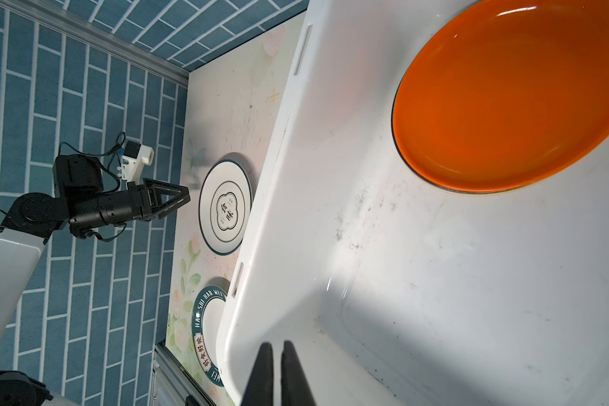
How far ahead of the fingertips is the white black-rimmed round plate near (x=227, y=193), measured along the gripper's pointing direction? Report lengths in cm. No need to be exact. Leave out the unit.
42
How much should the claw move across and up or down to aim at the orange plate near (x=505, y=107)? Report lengths in cm. No need to be exact. Leave out the unit. Use signs: + is right and up.
20, 7
Would the hand remain short of the orange plate near (x=505, y=107) following a 23 cm forward move along its axis?
No.
Need the left-right offset of the white black-rimmed round plate near (x=227, y=193) wrt the fingertips. Report lengths in cm. No need to be exact. Leave out the unit. Use signs: + is right.
-9
